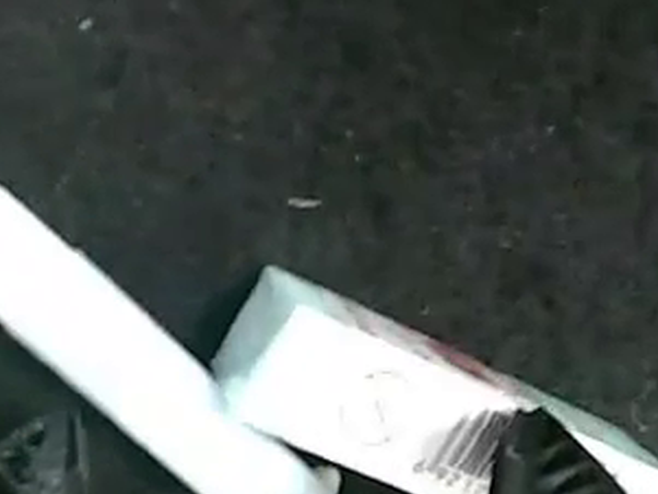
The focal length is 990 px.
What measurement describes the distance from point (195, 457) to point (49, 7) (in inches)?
2.34

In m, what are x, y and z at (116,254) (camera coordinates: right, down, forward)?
(-0.027, 0.001, 0.123)

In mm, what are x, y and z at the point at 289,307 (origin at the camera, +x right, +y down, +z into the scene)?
(-5, 7, 121)

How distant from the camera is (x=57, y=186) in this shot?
11.9 cm

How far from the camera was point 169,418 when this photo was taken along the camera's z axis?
0.126 metres

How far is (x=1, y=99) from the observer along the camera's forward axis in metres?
0.114

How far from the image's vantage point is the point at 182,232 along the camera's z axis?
0.125 m

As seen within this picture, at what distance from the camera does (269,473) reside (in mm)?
132

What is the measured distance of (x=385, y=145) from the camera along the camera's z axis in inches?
5.03

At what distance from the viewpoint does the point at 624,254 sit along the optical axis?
141mm

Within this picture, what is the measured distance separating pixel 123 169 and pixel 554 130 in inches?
2.15

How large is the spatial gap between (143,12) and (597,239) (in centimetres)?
6.7

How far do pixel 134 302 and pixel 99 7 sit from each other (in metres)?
0.037

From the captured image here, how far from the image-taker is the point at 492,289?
0.138 metres

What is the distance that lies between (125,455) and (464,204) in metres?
0.056

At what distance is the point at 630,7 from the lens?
0.426 feet

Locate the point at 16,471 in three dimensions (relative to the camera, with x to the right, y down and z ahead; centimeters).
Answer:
(-3.6, 2.6, 11.1)
